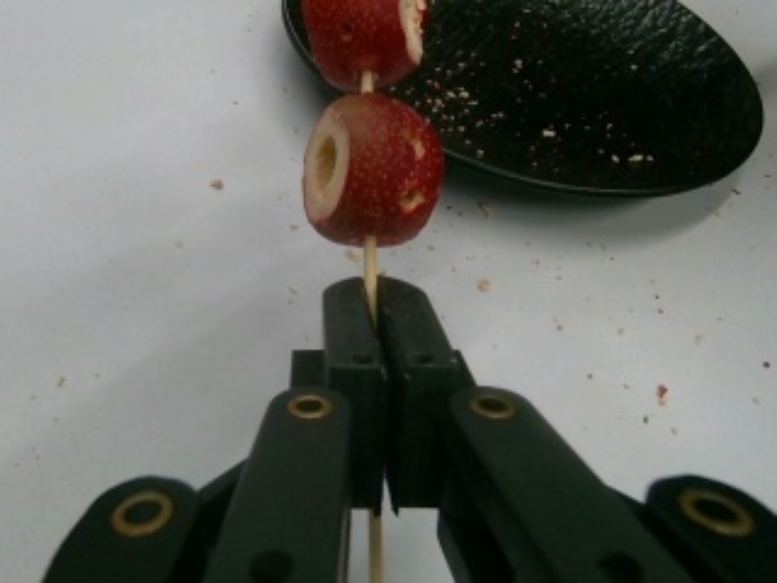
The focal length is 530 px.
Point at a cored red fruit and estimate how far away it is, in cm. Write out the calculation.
Location: (375, 154)
Edges: (373, 93), (373, 234)
Span in the image = 234 - 93 = 141 px
Physical span ≈ 2.3 cm
Depth = focal length × physical span / span in the image = 530 × 2.3 / 141 = 8.6 cm
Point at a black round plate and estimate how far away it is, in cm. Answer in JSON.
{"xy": [586, 95], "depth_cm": 23.1}
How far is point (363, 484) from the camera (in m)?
0.077
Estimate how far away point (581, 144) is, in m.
0.206
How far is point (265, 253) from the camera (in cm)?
17.0
